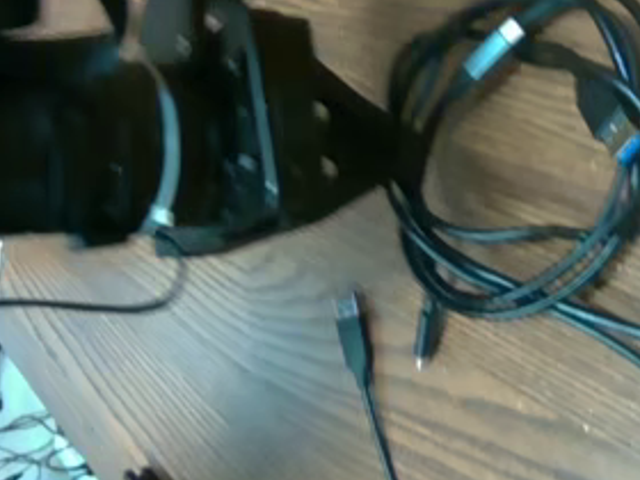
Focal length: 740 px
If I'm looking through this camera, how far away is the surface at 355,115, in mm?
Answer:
about 293 mm
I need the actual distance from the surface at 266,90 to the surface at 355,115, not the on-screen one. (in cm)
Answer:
about 6 cm
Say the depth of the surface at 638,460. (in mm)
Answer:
about 261 mm
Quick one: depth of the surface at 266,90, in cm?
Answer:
about 24 cm
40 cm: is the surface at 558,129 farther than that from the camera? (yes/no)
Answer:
no
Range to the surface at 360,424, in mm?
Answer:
about 384 mm
